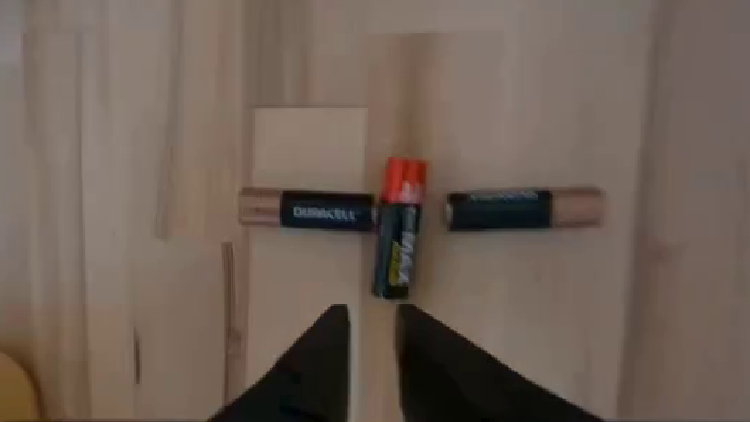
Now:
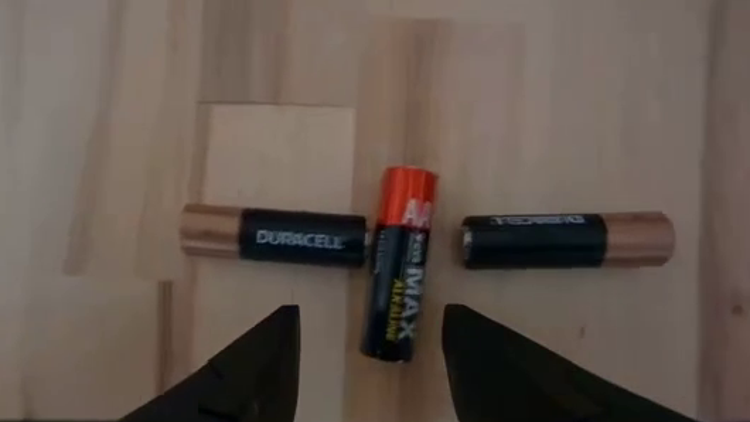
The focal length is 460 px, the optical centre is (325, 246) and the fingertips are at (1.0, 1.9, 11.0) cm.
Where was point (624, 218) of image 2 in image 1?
[566, 194]
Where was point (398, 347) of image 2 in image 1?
[397, 289]
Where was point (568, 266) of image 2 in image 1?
[526, 228]
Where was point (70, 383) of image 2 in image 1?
[164, 318]
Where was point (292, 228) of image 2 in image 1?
[318, 204]
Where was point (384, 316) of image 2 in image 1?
[387, 268]
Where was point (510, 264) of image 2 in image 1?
[482, 227]
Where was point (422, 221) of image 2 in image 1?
[415, 198]
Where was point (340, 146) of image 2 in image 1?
[354, 137]
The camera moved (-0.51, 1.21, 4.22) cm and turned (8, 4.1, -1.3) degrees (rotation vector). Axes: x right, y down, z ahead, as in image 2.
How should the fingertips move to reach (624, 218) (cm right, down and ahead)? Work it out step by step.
In image 1: (566, 194)
Lens distortion: small
Corrected for the turn = (566, 194) rotated by (-8, -4.1, 1.3) degrees = (525, 264)
Shift in x = 525 - 624 = -99 px
Pixels from centre = 525 - 325 = 200 px
Depth = (focal length * move right - pixels from centre * move ahead) / shift = (460 * (-0.51) - 200 * 4.22) / (-99) = (-234.6 - 844) / (-99) = -1078.6 / (-99) = 10.9 cm
Right of the camera = (x - centre x) * depth / focal length = (624 - 325) * 10.9 / 460 = 7.1 cm
Down from the camera = (y - centre y) * depth / focal length = (218 - 246) * 10.9 / 460 = -0.7 cm
From the fingertips = (right, down, depth) - fingertips = (7.1, -0.7, 10.9) - (1.0, 1.9, 11.0) = (6.1, -2.6, -0.1) cm
Between the fingers? no
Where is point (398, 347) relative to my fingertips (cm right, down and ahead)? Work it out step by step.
In image 1: (397, 289)
Lens distortion: small
Corrected for the turn = (397, 289) rotated by (-8, -4.1, 1.3) degrees = (363, 356)
Shift in x = 363 - 398 = -35 px
Pixels from centre = 363 - 325 = 38 px
Depth = (focal length * move right - pixels from centre * move ahead) / shift = (460 * (-0.51) - 38 * 4.22) / (-35) = (-234.6 - 160.36) / (-35) = -394.96 / (-35) = 11.3 cm
Right of the camera = (x - centre x) * depth / focal length = (398 - 325) * 11.3 / 460 = 1.8 cm
Down from the camera = (y - centre y) * depth / focal length = (347 - 246) * 11.3 / 460 = 2.5 cm
From the fingertips = (right, down, depth) - fingertips = (1.8, 2.5, 11.3) - (1.0, 1.9, 11.0) = (0.8, 0.6, 0.3) cm
Between the fingers? yes
